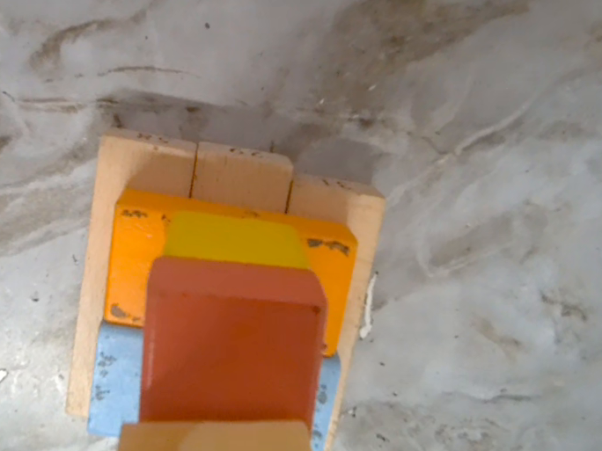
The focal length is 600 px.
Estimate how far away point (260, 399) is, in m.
0.10
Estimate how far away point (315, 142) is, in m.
0.16
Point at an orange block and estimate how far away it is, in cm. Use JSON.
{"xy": [232, 338], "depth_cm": 9.5}
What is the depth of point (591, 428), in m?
0.18
